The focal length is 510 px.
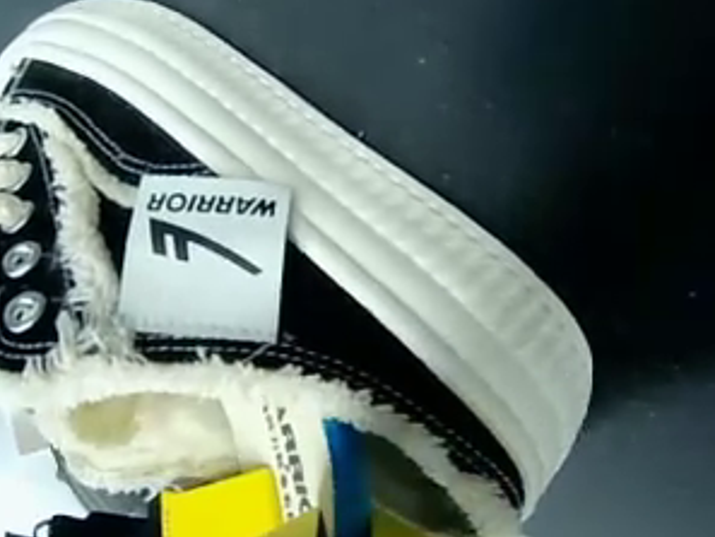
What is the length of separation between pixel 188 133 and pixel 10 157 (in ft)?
0.232

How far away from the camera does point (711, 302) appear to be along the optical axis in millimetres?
84

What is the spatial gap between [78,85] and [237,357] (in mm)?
101

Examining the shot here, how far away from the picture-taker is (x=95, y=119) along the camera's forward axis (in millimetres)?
125

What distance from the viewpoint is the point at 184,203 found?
0.105 metres

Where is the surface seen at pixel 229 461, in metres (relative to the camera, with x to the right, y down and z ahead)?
(-0.039, 0.059, 0.144)

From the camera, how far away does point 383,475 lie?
9.8 cm

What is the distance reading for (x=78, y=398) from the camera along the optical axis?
0.288 ft

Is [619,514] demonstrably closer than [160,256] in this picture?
No

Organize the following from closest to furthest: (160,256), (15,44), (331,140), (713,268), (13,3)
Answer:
(713,268) → (160,256) → (331,140) → (15,44) → (13,3)

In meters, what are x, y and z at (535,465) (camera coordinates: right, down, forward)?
(0.040, 0.043, 0.101)

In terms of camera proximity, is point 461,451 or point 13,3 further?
point 13,3

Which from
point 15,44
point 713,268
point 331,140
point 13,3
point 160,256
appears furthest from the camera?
point 13,3

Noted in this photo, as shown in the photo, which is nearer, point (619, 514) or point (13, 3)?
point (619, 514)

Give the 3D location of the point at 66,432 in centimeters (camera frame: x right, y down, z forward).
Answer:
(-7.4, 4.0, 10.9)

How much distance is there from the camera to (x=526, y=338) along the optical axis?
0.344 ft

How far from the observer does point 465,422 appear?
3.77 inches

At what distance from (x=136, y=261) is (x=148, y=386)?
27 mm

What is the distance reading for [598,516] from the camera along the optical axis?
0.145 m

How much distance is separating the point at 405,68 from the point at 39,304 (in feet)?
0.314

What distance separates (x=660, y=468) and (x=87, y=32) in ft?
0.713

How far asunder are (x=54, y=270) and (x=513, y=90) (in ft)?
0.353

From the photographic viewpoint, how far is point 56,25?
0.140m
